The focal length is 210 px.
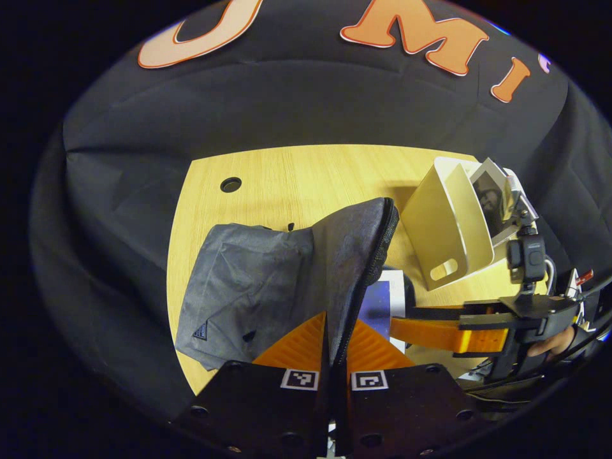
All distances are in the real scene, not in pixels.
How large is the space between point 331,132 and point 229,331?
0.605 m

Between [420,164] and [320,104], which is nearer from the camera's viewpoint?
[320,104]

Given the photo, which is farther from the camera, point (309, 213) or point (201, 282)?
point (309, 213)

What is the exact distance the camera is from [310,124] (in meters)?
0.496

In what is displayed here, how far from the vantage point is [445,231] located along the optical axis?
309mm

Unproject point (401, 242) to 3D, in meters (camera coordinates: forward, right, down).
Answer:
(0.430, 0.219, 0.034)

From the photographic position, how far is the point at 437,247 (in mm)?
336

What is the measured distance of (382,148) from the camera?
0.609 m

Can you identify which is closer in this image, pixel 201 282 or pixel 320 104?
pixel 201 282

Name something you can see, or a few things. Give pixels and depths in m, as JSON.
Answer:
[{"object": "cream bookshelf", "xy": [445, 220], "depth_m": 0.309}, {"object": "grey fabric schoolbag", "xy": [257, 287], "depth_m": 0.332}, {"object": "wooden table", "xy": [282, 178], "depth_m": 0.513}]

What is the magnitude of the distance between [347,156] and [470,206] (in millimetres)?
388

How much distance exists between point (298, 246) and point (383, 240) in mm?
266

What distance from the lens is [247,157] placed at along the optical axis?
0.558 m

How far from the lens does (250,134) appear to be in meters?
0.501

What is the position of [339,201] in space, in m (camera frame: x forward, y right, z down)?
(0.480, 0.079, -0.078)

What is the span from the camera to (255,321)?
11.72 inches

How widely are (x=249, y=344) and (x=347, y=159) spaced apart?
57.5 cm

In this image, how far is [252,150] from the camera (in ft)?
1.874
